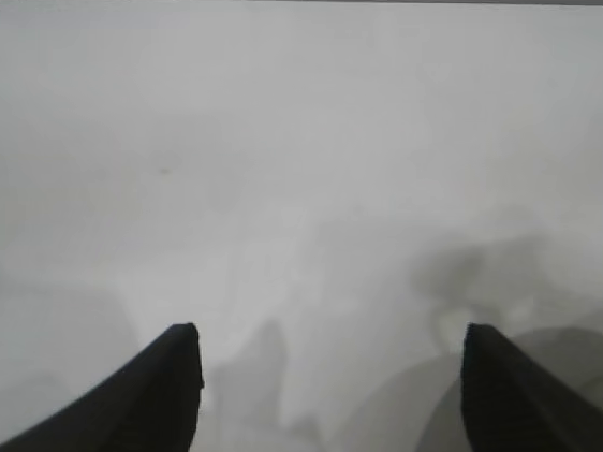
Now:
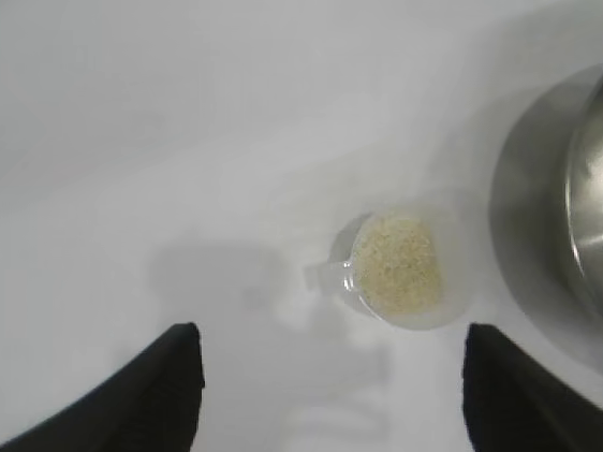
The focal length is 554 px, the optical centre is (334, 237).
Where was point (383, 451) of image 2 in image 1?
out of view
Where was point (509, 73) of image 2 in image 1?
[424, 331]
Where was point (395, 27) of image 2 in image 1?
[285, 247]
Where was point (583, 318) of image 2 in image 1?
out of view
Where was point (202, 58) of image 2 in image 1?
out of view
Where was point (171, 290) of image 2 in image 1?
out of view
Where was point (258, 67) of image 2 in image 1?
[63, 277]
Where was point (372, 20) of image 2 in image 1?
[256, 233]
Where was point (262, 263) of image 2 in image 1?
out of view
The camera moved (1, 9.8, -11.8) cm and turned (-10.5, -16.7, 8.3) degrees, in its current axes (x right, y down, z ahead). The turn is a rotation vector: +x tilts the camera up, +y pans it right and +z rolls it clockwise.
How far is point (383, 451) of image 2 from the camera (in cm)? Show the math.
Same point in image 1: out of view, so can't triangulate
Estimated depth ≈ 35.1 cm
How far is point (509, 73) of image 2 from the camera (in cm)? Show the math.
Same point in image 1: (424, 331)
Lens distortion: small
Corrected for the turn = (424, 331) rotated by (10.5, 16.7, -8.3) degrees = (607, 205)
Shift in y = 205 - 73 = 132 px
Pixels from centre = 205 - 237 = -32 px
Depth = (focal length * move down - pixels from centre * move ahead) / shift = (554 * 9.8 - (-32) * (-11.8)) / 132 = (5429.2 - 377.6) / 132 = 5051.6 / 132 = 38.3 cm
